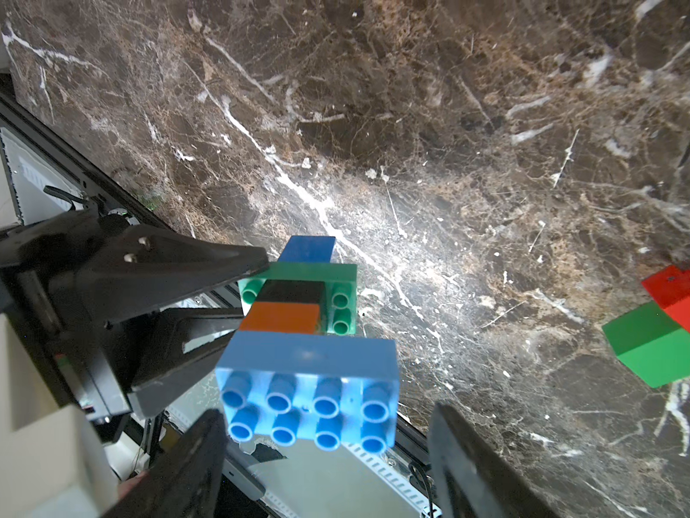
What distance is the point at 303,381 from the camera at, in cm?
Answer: 8.8 centimeters.
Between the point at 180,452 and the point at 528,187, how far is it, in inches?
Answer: Somewhere around 9.6 inches.
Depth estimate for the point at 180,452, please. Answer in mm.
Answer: 71 millimeters, roughly.
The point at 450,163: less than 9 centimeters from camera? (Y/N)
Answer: N.
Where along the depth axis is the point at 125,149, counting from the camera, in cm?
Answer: It's roughly 35.3 centimeters from the lens.
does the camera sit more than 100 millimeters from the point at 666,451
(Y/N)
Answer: Y.
